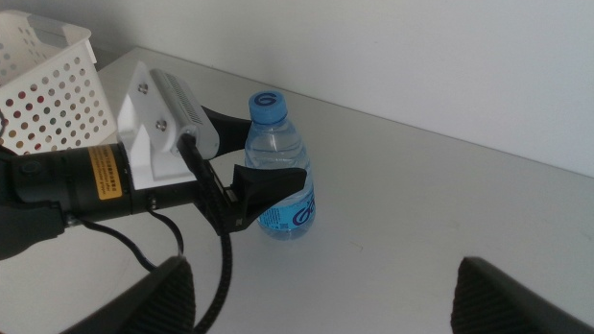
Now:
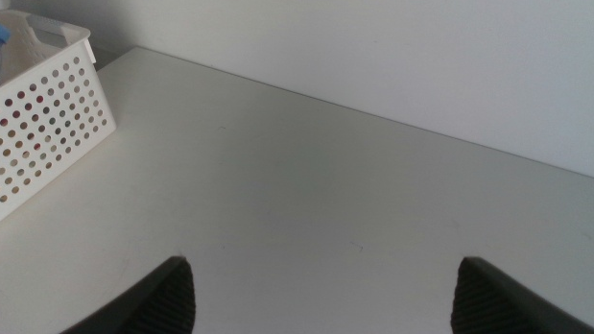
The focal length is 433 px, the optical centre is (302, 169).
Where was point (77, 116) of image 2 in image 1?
[77, 116]
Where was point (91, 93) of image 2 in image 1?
[92, 93]
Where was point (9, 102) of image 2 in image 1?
[10, 102]
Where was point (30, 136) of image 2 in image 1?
[30, 136]
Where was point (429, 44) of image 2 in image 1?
[429, 45]
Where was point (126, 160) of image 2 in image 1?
hidden
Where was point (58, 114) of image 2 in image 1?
[58, 114]
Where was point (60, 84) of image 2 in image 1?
[61, 85]
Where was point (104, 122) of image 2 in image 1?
[104, 122]
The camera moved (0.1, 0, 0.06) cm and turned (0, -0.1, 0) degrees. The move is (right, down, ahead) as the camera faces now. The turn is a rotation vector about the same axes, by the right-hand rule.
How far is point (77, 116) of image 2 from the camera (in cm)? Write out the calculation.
In image 1: (77, 116)
Lens distortion: small
With the camera's turn undone = (77, 116) rotated by (0, 0.1, 0) degrees = (78, 116)
Parallax in x = 78 - 77 = 1 px, too small to triangulate
Depth by eye ~ 55.1 cm
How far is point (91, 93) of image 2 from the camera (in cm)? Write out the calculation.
In image 1: (92, 93)
Lens distortion: small
With the camera's turn undone = (92, 93) rotated by (0, 0.1, 0) degrees = (93, 93)
Parallax in x = 93 - 91 = 2 px, too small to triangulate
Depth by eye ~ 55.9 cm
